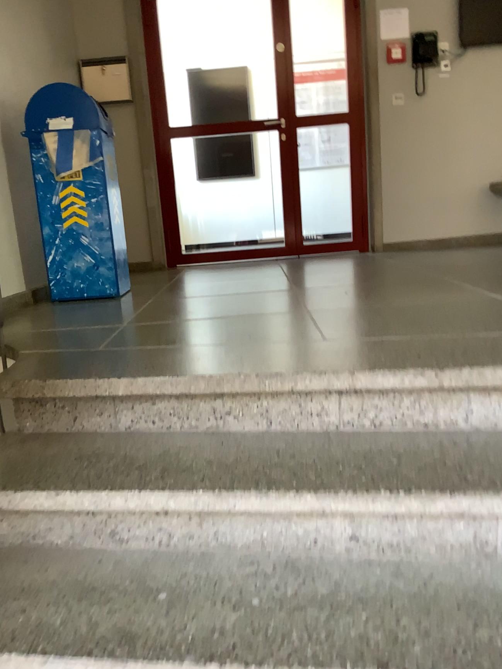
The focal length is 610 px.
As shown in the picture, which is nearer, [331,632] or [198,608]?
[331,632]

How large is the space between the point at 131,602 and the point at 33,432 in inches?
26.4

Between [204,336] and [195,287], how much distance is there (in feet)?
4.25

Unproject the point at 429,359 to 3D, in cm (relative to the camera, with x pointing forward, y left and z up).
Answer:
(154, -45, -6)

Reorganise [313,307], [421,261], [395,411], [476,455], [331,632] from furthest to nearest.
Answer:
1. [421,261]
2. [313,307]
3. [395,411]
4. [476,455]
5. [331,632]

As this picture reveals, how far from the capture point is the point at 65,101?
10.1 feet

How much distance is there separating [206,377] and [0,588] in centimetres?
65

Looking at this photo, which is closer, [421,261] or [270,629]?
[270,629]

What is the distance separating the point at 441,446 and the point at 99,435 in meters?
0.88

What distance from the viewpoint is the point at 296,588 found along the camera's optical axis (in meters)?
1.20

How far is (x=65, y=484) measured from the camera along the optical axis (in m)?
1.38

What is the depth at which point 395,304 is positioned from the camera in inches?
90.5

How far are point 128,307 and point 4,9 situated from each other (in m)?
1.74

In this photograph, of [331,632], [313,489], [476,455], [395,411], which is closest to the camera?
[331,632]

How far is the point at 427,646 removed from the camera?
1041 mm

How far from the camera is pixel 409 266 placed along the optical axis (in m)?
3.46

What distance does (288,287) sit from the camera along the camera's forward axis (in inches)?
118

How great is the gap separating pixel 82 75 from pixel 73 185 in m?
2.08

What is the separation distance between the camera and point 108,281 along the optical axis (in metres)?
3.21

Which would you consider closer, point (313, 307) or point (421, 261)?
point (313, 307)

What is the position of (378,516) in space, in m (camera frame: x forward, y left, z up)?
(1.26, -0.26, -0.37)

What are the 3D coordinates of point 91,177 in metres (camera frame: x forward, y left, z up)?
(3.13, 0.82, 0.81)

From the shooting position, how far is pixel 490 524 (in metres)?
1.24
